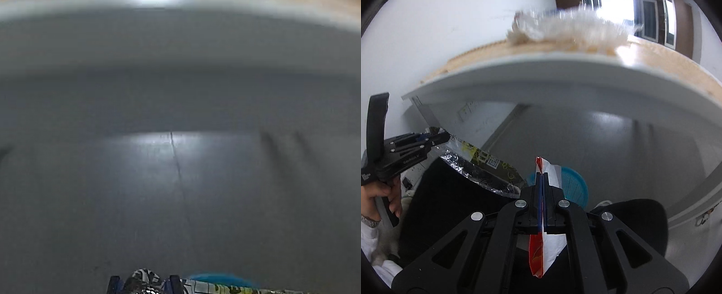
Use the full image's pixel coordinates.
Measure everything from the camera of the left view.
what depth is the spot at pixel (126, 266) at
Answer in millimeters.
834 mm
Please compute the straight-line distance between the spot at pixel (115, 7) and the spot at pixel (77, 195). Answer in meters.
1.005 m
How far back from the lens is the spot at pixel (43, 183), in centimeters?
106.3 cm
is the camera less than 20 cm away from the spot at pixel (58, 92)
yep
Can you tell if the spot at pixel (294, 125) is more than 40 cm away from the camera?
nope
